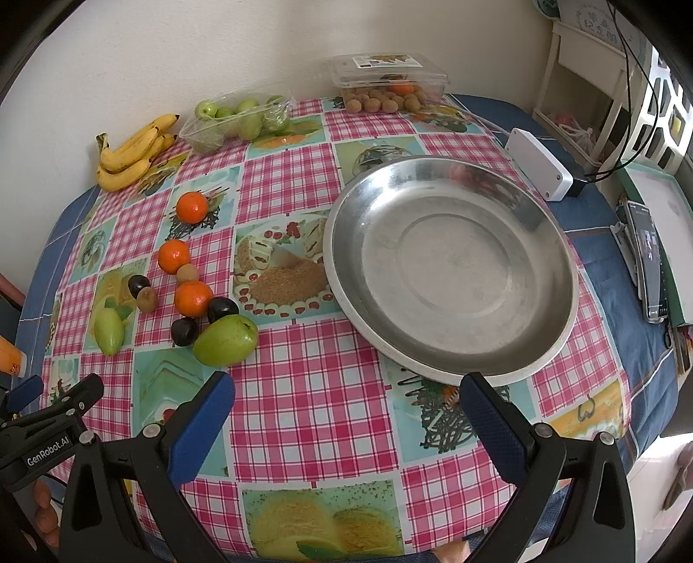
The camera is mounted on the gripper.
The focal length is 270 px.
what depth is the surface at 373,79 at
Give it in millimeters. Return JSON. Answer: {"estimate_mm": 286}
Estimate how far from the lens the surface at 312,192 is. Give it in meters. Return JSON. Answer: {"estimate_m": 0.276}
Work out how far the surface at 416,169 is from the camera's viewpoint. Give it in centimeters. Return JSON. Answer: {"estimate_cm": 24.7}
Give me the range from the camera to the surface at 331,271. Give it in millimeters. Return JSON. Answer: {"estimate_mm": 191}
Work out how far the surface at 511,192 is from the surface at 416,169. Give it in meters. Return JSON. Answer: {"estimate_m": 0.108}
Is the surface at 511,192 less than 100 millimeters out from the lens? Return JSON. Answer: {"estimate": false}
